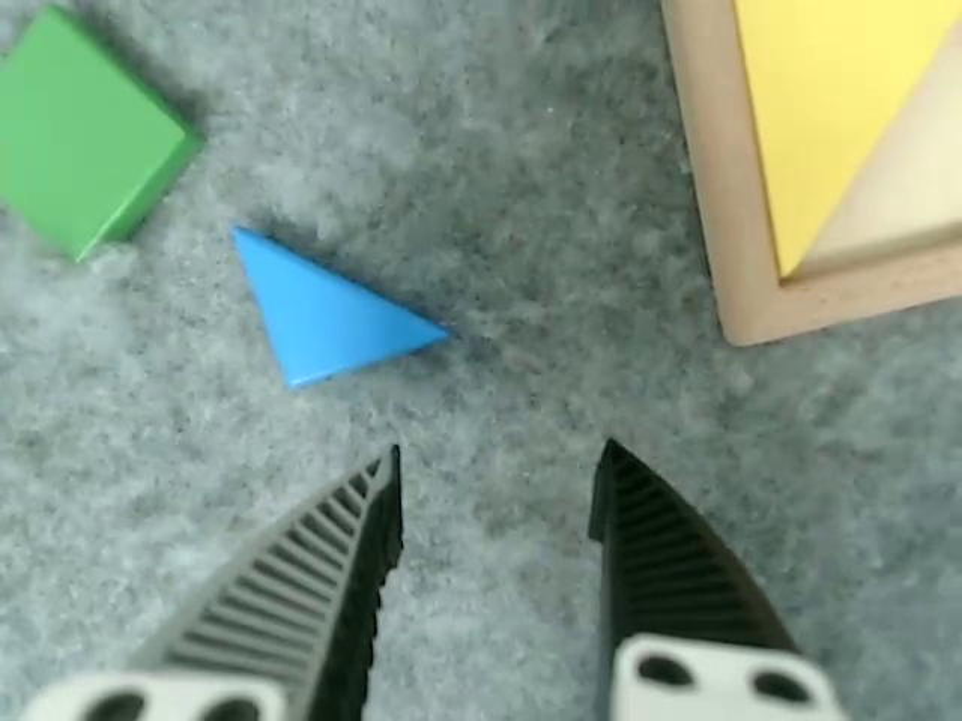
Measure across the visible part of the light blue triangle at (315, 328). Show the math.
Physical size ≈ 2.4 cm
Opposite edges: (288, 384), (342, 276)
Size in the image = √((342 − 288)² + (384 − 276)²) = 121 px
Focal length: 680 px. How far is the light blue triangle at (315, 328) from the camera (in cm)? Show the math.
Depth = focal length × physical size / size in the image = 680 × 2.4 / 121 = 13.5 cm
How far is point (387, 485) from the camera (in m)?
0.11
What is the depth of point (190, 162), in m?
0.14
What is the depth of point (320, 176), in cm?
13.7
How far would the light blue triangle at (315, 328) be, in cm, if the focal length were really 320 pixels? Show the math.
Depth = focal length × physical size / size in the image = 320 × 2.4 / 121 = 6.3 cm
